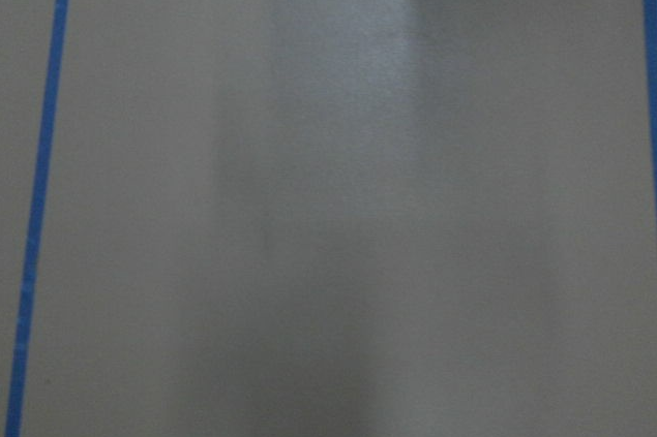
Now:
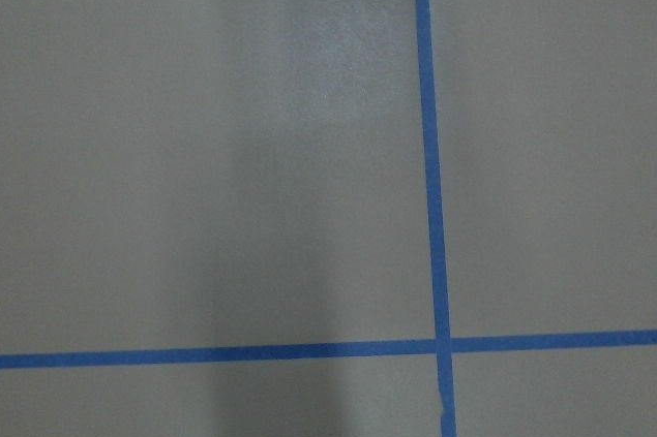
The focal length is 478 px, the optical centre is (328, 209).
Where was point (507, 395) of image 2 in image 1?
out of view
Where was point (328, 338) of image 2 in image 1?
out of view
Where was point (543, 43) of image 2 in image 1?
out of view
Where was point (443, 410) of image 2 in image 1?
out of view
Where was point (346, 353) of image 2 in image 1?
out of view
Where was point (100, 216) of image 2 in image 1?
[245, 316]
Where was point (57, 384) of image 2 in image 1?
out of view
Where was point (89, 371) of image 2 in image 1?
out of view
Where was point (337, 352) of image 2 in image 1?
out of view
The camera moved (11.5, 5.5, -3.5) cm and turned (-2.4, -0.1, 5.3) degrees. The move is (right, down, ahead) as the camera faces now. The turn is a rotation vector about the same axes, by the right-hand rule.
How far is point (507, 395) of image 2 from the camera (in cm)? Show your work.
Same point in image 1: out of view, so can't triangulate
Estimated depth ≈ 31.4 cm
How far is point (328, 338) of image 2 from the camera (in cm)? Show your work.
Same point in image 1: out of view, so can't triangulate
Estimated depth ≈ 32.3 cm
